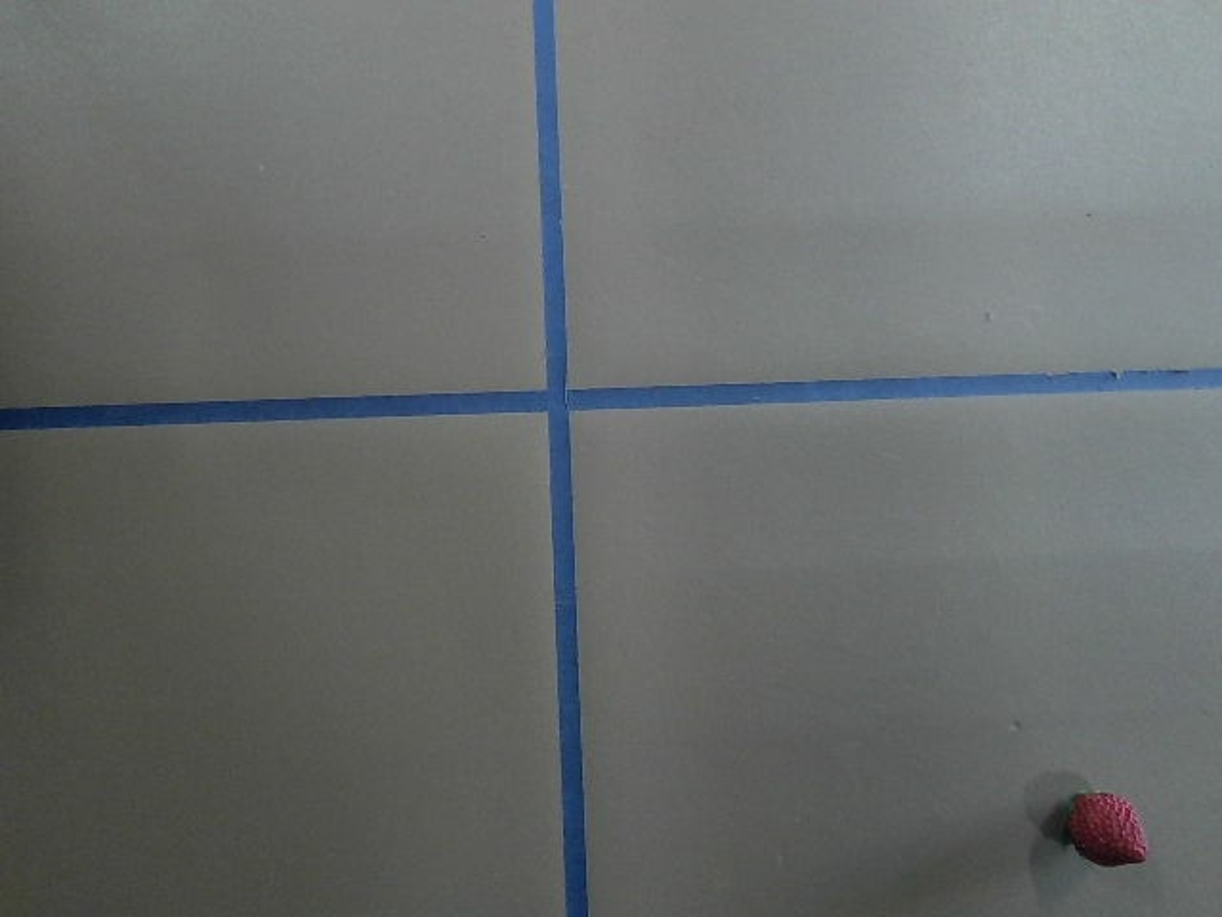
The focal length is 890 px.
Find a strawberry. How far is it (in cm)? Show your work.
Pixel: (1104, 830)
Edges: (1107, 793), (1107, 866)
Size in pixels = 866 - 793 = 73 px
True size ~ 3.0 cm
Distance from the camera = focal length * true size / size in pixels = 890 * 3.0 / 73 = 36.6 cm
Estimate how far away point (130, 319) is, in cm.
40.5
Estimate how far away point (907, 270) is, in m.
0.421
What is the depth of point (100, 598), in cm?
39.8
